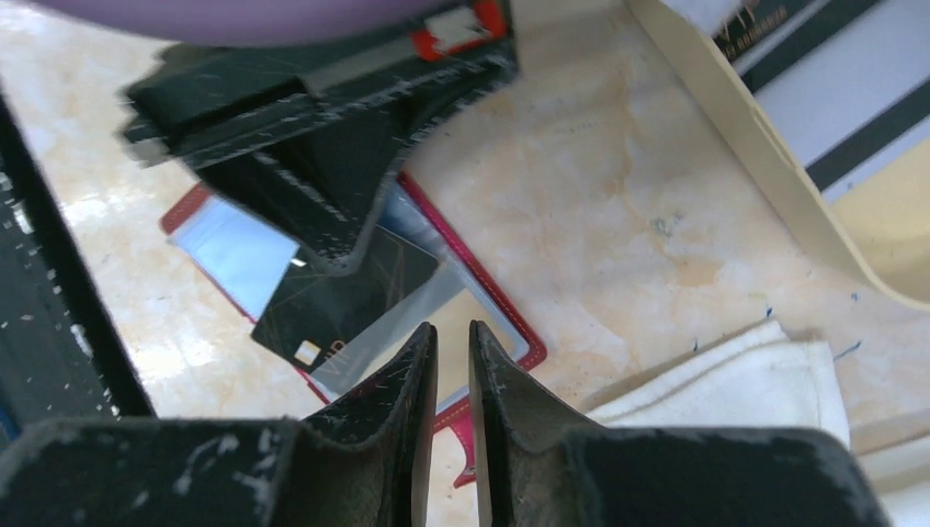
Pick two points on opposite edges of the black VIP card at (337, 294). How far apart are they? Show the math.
Physical size: about 4.5 cm
Edge pixels: (292, 264), (376, 320)
Apparent size = sqrt((376 - 292)^2 + (320 - 264)^2) = 101 px
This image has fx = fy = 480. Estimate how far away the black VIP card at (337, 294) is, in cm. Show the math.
Distance = focal length * physical size / apparent size = 480 * 4.5 / 101 = 21.4 cm
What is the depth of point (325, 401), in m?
0.232
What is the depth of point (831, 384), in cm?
19.9
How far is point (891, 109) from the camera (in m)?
0.177
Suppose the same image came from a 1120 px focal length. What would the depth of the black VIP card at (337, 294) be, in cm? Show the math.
Distance = focal length * physical size / apparent size = 1120 * 4.5 / 101 = 49.9 cm
